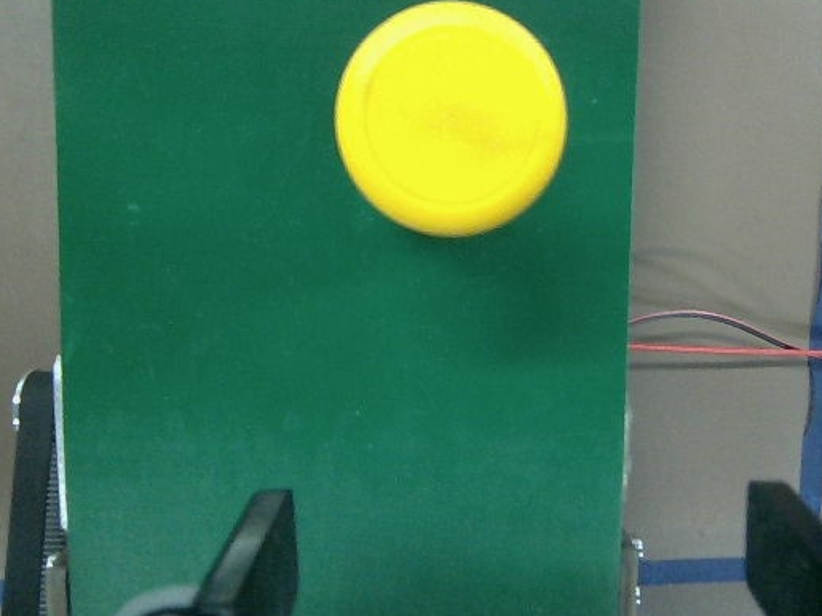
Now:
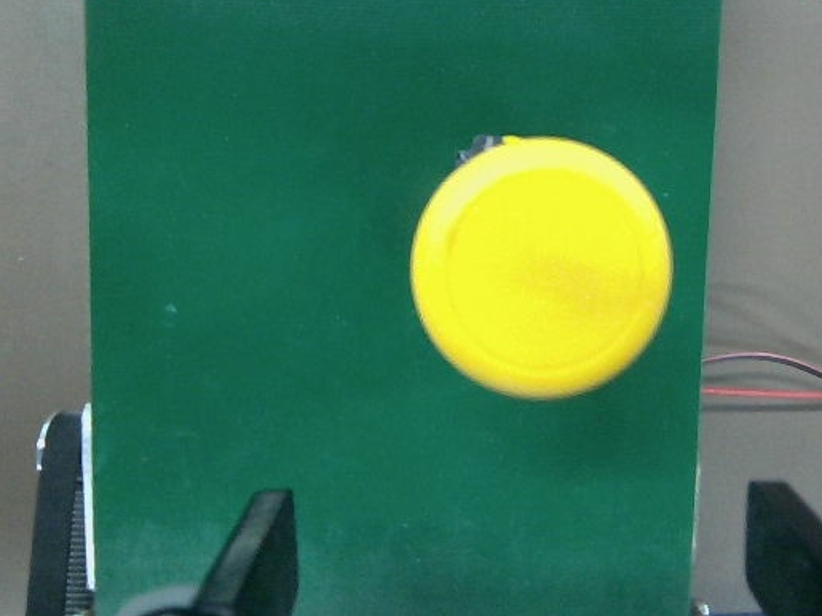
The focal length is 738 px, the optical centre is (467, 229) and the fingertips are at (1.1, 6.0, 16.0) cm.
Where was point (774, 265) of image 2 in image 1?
[708, 229]
